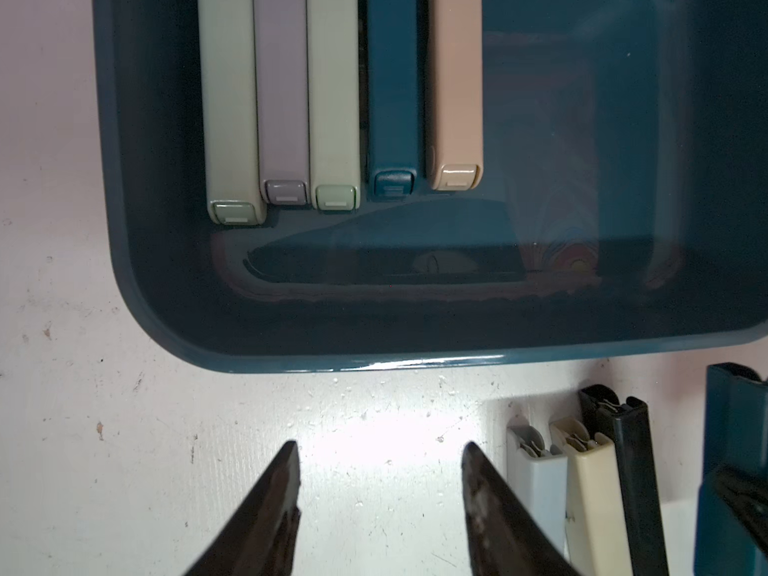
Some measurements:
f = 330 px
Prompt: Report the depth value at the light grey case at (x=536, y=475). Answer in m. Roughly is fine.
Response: 0.20

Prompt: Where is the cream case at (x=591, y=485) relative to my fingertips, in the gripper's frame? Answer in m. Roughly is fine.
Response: right 0.14, down 0.12 and forward 0.07

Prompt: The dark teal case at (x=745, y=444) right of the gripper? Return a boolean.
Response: true

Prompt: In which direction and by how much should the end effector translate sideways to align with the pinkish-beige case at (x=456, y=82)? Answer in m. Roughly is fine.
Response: right 0.05

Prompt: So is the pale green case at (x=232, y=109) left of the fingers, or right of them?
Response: left

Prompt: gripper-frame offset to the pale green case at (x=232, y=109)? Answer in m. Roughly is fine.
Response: left 0.08, up 0.08 and forward 0.13

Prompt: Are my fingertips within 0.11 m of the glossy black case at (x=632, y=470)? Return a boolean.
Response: false

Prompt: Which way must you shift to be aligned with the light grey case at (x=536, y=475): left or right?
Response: right

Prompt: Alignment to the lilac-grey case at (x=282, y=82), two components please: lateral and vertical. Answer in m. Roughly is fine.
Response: left 0.05 and up 0.09

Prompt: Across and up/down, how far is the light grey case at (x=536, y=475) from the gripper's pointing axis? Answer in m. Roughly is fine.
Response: right 0.10 and down 0.11

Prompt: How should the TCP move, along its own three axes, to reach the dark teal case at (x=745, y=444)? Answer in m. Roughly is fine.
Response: right 0.21, down 0.08 and forward 0.06

